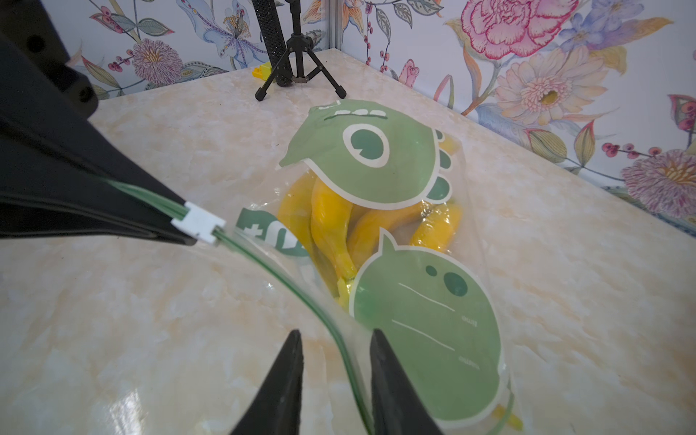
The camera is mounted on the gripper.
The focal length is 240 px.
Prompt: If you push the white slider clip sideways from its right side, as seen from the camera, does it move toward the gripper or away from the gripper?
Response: Away from the gripper

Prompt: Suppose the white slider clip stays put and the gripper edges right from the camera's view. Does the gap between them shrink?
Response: No

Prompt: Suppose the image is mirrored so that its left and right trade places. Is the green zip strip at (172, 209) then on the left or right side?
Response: Right

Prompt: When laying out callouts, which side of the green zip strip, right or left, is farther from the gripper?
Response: Left

